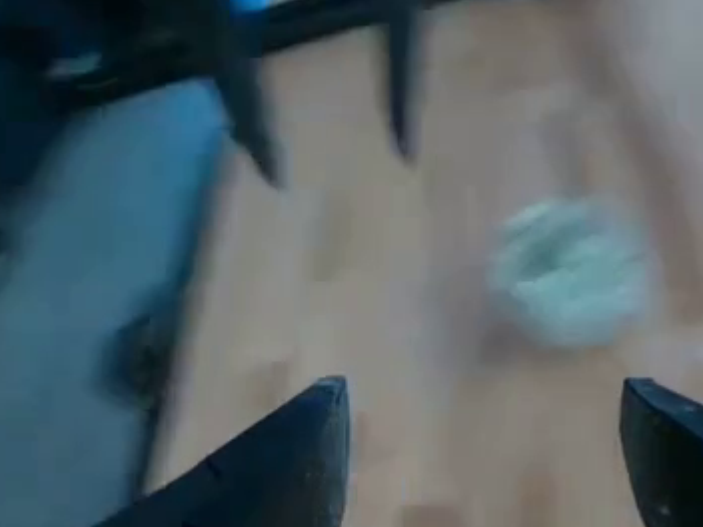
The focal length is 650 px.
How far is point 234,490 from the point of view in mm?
70

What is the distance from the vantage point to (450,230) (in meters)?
0.488

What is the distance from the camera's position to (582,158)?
0.482 metres

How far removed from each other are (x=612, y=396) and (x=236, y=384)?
26.1cm

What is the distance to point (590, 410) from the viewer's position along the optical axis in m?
0.370

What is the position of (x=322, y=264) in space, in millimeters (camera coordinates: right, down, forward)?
(-21, 1, 514)

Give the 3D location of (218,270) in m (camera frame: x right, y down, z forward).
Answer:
(-0.107, 0.006, 0.551)

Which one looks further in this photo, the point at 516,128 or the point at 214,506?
the point at 516,128

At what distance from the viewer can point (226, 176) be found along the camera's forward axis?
0.618m

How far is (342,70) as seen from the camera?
65.1 cm

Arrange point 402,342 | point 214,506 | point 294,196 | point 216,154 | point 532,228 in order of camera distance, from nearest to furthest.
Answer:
point 214,506 → point 532,228 → point 402,342 → point 294,196 → point 216,154

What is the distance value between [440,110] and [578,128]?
0.125 m

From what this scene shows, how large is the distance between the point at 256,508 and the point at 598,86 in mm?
529

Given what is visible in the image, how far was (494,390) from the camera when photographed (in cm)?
40.1

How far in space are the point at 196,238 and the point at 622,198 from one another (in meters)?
0.355

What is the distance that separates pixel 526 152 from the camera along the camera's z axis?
505mm

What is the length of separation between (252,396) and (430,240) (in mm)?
172

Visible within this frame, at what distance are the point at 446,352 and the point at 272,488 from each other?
0.367 meters

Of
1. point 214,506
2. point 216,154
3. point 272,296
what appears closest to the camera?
point 214,506

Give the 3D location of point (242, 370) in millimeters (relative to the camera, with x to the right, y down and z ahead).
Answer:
(-78, 78, 482)

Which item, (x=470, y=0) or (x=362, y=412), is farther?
(x=470, y=0)

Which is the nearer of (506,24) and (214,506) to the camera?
(214,506)

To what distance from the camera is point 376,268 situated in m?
0.492
